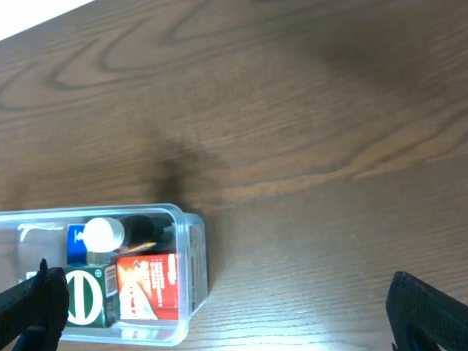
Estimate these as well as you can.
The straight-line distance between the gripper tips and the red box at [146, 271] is 26.5 cm.
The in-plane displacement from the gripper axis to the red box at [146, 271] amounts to 8.6 cm to the left and 15.8 cm down.
